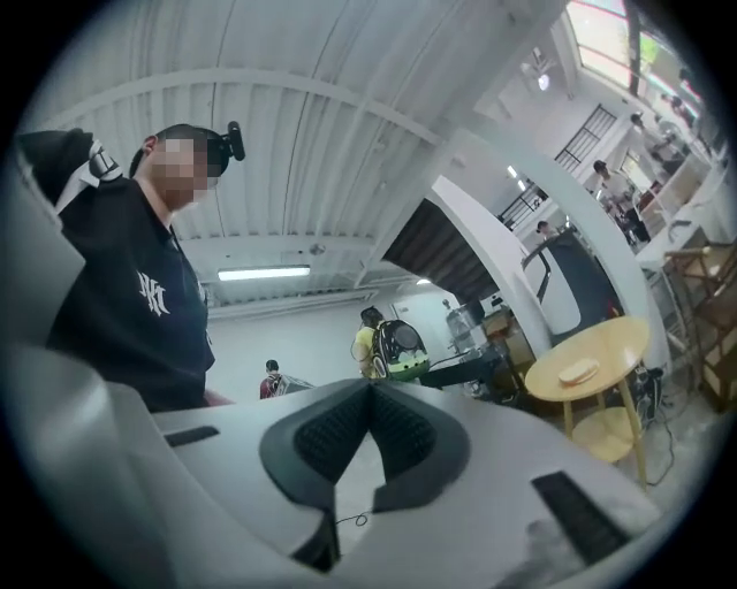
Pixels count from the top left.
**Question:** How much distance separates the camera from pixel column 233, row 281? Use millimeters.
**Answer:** 2314 millimeters

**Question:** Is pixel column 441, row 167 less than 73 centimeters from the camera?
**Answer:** no

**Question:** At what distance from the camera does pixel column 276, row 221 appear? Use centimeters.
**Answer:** 181.5 centimeters

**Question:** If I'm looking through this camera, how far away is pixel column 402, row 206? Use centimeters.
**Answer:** 201.5 centimeters

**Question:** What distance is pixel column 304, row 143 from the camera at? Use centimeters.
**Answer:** 120.8 centimeters

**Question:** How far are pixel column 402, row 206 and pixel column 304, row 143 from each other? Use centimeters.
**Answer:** 129.6 centimeters

